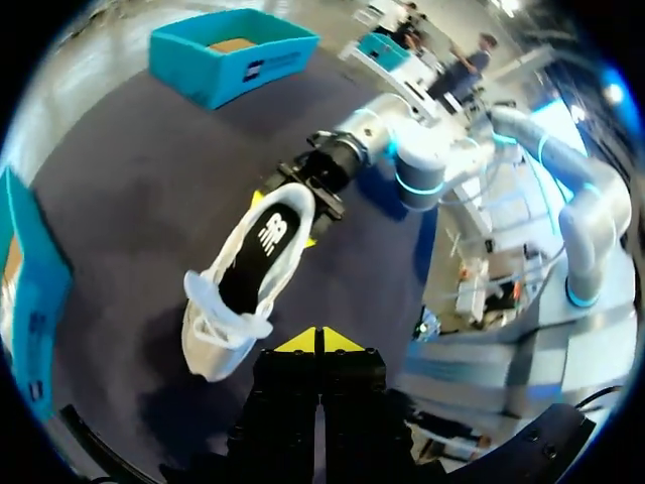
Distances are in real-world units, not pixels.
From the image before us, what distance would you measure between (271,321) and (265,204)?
6.91 inches

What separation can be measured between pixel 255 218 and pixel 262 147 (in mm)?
183

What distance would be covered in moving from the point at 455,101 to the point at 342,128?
186.46 inches

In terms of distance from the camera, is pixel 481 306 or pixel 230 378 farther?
pixel 481 306

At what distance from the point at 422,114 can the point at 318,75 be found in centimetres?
92.0

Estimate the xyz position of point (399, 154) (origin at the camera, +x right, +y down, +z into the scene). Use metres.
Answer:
(0.141, -0.165, 0.338)

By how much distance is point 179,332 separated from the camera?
0.24m

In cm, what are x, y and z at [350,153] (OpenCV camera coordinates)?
(4.1, -13.0, 27.5)

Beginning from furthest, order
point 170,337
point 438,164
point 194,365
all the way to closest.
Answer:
point 438,164
point 170,337
point 194,365

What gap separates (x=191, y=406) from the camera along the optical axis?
0.21 metres

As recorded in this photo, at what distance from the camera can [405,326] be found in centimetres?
43.3

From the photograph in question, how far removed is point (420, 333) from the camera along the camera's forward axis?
3.277ft

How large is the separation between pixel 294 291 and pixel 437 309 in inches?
70.30

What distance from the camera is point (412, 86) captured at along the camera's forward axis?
1.05 meters

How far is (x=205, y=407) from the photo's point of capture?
221 millimetres

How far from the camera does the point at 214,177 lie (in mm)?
319

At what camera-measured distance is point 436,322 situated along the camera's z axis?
1.06m

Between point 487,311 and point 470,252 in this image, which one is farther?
point 470,252

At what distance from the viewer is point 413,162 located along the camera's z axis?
1.042ft

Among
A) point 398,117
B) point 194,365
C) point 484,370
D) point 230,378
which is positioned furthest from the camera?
point 484,370

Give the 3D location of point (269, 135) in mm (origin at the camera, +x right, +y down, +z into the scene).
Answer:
(-106, -230, 390)

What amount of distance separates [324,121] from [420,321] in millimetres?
1075

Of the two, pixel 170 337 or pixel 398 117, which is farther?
pixel 398 117
